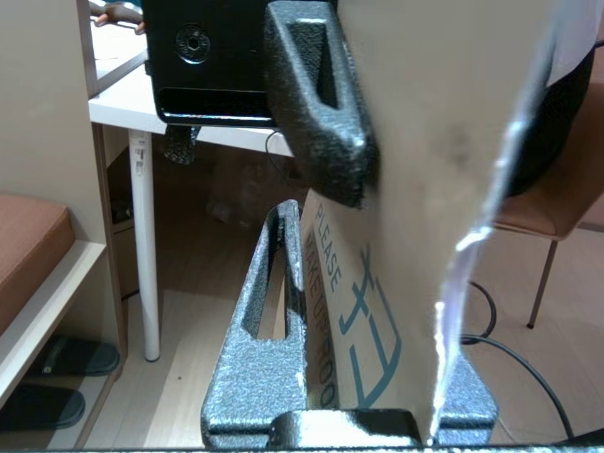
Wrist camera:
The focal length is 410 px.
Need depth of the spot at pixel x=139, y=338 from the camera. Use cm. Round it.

Maybe 111 cm.

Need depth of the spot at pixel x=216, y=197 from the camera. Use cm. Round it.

Maybe 160 cm.

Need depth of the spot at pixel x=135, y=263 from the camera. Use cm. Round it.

Maybe 115 cm.

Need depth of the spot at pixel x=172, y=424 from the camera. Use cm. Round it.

Maybe 94 cm.

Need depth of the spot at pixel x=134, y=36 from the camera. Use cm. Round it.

Maybe 91 cm.

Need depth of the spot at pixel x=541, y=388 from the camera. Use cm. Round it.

Maybe 121 cm.

